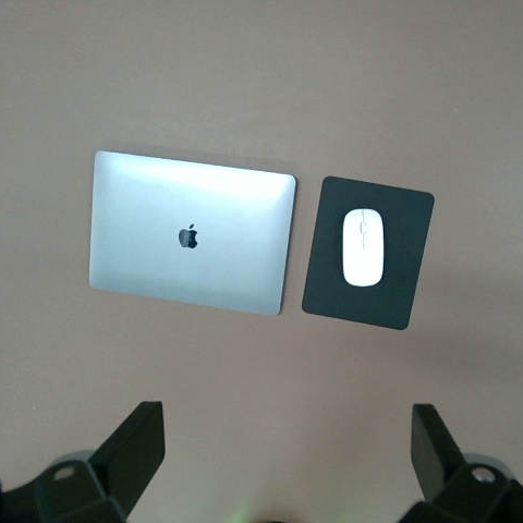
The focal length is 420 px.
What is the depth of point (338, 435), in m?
0.677
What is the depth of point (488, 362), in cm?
64.5
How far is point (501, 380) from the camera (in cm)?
64.8
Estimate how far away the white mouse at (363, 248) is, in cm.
60.0
